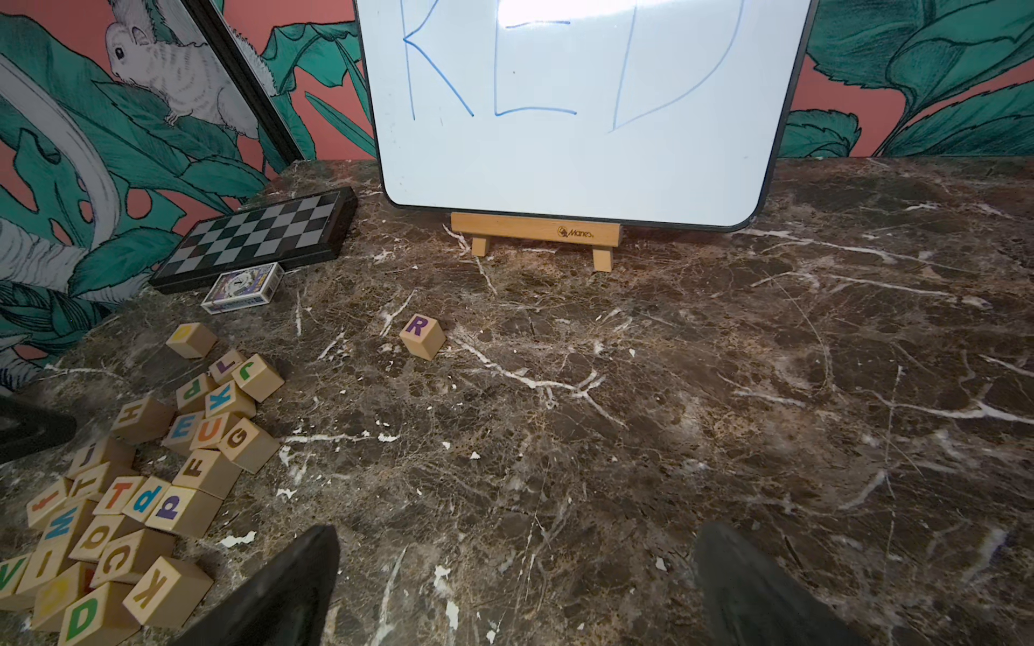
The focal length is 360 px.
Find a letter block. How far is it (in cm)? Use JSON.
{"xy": [167, 595], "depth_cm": 24.9}
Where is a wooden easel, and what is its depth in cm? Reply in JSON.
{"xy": [598, 234], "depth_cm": 35.7}
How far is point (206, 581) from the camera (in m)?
0.27
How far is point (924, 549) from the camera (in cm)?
21.4
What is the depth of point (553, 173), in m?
0.37
